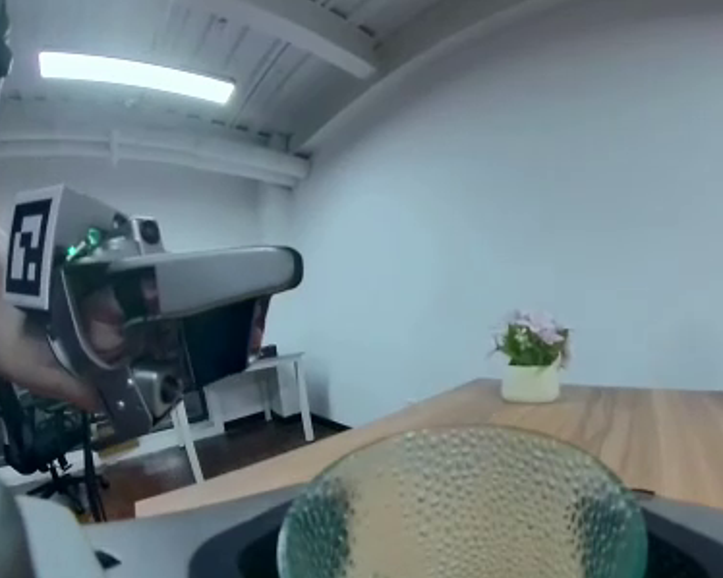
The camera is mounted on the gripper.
Prompt: Let me know the depth of the spot at <395, 287>.
Response: About 1.87 meters from the camera.

Prompt: Would you say the spot at <505, 169> or the spot at <304, 339> is farther from the camera?
Response: The spot at <304, 339>, by depth.

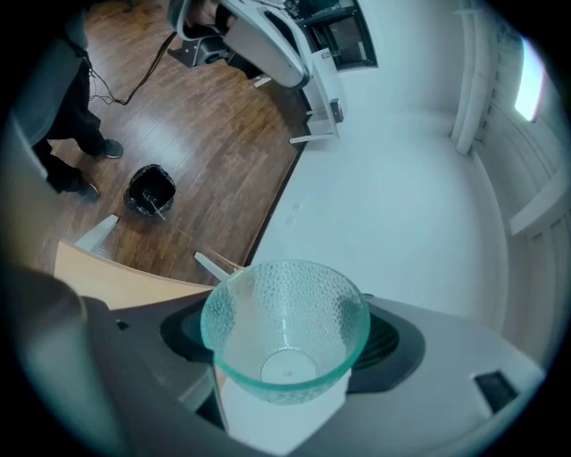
Prompt: Let me know the depth of the spot at <302, 178>.
Response: About 1.71 meters from the camera.

Prompt: Would you say the spot at <319, 155> or the spot at <245, 217> is farther from the camera?
Response: The spot at <319, 155>, by depth.

